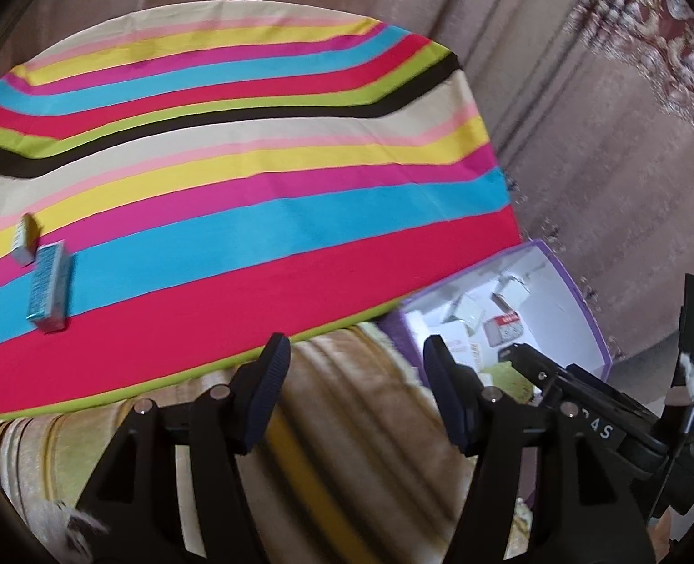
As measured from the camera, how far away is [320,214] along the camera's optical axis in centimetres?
25.8

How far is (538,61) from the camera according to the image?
53.6 cm

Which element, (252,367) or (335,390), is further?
(335,390)

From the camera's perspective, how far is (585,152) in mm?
592

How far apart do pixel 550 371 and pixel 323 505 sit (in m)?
0.143

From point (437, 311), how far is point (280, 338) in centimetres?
29.2

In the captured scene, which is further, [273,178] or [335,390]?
[273,178]

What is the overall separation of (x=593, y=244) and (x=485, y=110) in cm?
58.5

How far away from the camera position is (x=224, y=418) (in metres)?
0.070

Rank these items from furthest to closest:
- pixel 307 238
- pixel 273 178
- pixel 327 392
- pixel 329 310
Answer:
pixel 273 178, pixel 307 238, pixel 329 310, pixel 327 392

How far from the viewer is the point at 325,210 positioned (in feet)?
0.861

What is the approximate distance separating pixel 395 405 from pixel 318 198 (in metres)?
0.204

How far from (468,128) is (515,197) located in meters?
0.666

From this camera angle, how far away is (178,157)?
0.249m

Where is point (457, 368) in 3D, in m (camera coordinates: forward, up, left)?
(0.089, -0.030, -0.038)

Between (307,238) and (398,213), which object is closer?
(307,238)

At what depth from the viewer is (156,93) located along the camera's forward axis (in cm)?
30.4

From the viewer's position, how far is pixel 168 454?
5.8 centimetres

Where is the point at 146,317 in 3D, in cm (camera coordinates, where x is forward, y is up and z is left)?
(16.4, -2.8, 14.5)

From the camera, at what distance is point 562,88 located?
532mm

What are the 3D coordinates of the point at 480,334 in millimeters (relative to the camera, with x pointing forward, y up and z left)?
(370, -78, -193)

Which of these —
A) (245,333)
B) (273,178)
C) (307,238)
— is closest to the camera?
(245,333)

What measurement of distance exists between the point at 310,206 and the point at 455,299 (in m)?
0.239
